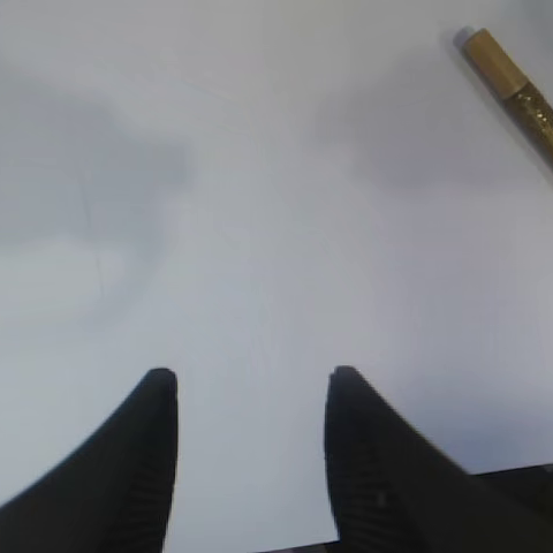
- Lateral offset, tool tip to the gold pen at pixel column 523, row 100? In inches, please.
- right 4.7 in
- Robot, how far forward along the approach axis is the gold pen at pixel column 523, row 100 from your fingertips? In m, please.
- 0.158 m
